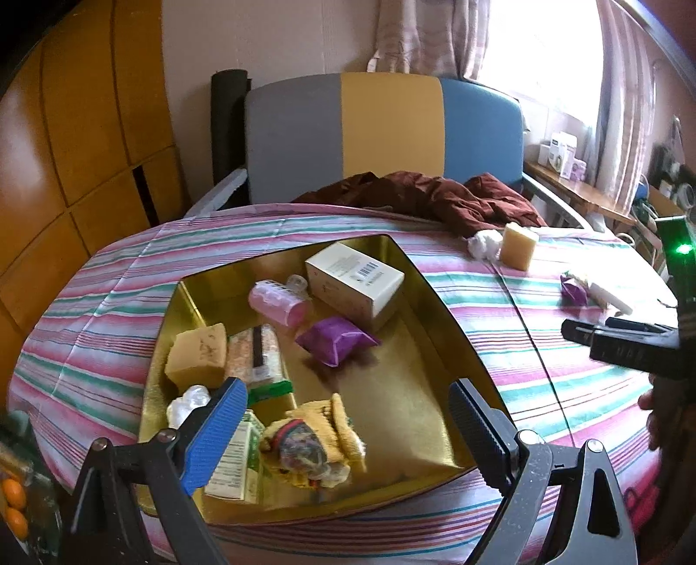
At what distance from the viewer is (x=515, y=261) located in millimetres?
359

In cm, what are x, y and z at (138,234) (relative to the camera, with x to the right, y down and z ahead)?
(-55.6, -18.7, 53.6)

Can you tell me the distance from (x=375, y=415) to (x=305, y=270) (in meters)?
0.197

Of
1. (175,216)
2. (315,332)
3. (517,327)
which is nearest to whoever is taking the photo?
(315,332)

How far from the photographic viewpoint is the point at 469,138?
0.794 metres

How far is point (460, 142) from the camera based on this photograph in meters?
0.804

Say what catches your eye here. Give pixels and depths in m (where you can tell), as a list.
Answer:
- pink bottle (279,302): 0.275 m
- cluttered shelf (579,183)
- white carton (355,278): 0.267 m
- purple packet (333,339): 0.232 m
- gold tin box (409,391): 0.231 m
- yellow soap block (198,354): 0.224 m

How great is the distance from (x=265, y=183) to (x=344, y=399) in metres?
0.950

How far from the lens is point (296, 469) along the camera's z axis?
0.455 ft

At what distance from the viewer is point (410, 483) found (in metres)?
0.170

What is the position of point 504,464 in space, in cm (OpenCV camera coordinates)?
(4.9, 4.9, 6.1)

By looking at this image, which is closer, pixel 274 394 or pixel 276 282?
pixel 274 394

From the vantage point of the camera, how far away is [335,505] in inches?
6.28

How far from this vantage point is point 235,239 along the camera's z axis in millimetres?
450

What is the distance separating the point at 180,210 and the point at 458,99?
4.517 feet

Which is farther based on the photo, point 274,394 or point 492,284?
point 492,284

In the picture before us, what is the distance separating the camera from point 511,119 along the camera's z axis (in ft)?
2.415

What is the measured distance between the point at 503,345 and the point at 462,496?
0.169 m
